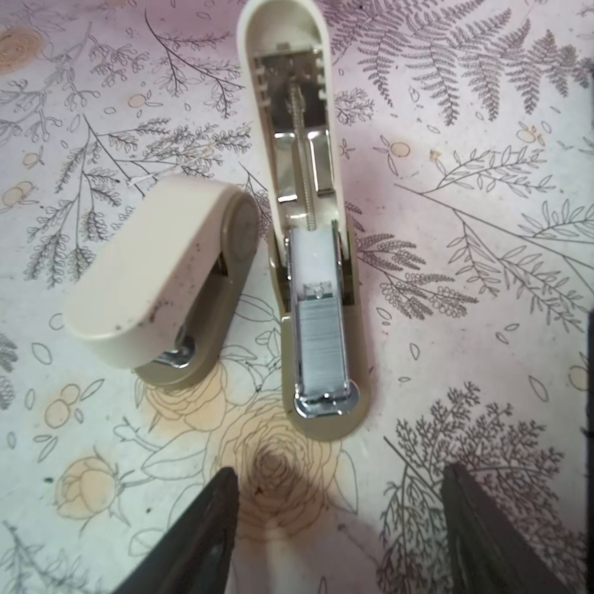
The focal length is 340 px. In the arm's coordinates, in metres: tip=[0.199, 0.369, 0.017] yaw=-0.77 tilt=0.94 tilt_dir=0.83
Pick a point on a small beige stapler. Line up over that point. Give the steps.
Small beige stapler: pixel (314, 245)
Where the gripper would land: (337, 485)
Error right in the image ~ -0.005 m
Error up in the image ~ 0.062 m
Image right, in the arm's axes = (cos(yaw), sin(yaw)) = (cos(-0.77), sin(-0.77)) = (0.718, -0.696)
Image up, in the arm's axes = (-sin(yaw), cos(yaw)) = (0.696, 0.718)
Move = error right * image right + error up * image up = -0.005 * (0.718, -0.696) + 0.062 * (0.696, 0.718) = (0.040, 0.048) m
Target = tip + move = (0.199, 0.369) + (0.040, 0.048) = (0.239, 0.417) m
Distance to move = sqrt(0.040**2 + 0.048**2) = 0.062 m
Already lined up (within 0.02 m)? 0.062 >= 0.02, so no
